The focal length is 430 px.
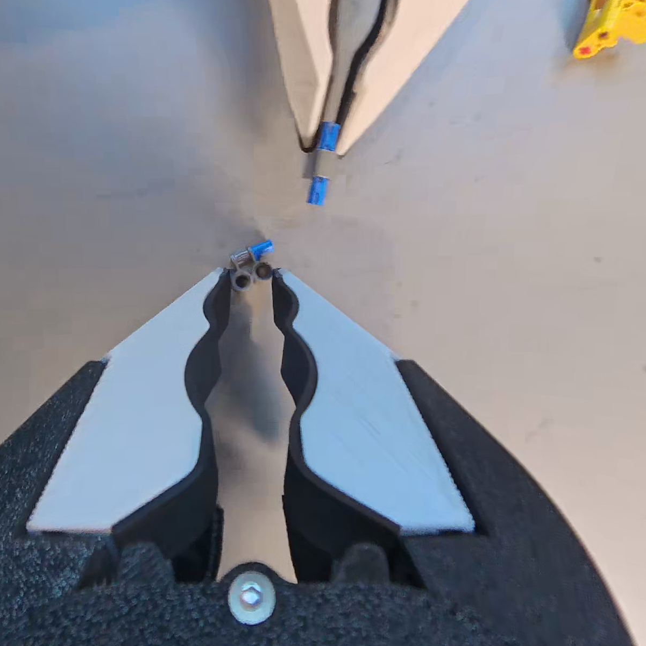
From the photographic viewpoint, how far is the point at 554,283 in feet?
0.609

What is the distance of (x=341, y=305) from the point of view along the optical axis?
0.166 m

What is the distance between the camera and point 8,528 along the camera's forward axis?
0.185 feet

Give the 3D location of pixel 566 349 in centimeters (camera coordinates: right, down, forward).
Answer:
(9.1, 1.0, 18.4)

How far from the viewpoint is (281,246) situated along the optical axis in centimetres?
16.2

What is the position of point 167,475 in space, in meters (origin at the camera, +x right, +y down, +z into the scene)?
(-0.026, 0.025, 0.067)

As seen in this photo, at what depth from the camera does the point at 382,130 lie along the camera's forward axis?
17.4cm

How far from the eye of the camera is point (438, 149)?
17.9 cm

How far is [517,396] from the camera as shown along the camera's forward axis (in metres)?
0.179

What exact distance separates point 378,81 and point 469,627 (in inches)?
4.87

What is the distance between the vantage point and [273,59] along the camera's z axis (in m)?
0.166

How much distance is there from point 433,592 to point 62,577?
0.048 m

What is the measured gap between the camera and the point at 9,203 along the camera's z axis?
0.459ft

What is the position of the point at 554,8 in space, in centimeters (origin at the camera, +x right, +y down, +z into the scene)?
(9.2, -13.0, 19.5)

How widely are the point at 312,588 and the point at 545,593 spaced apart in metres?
0.031
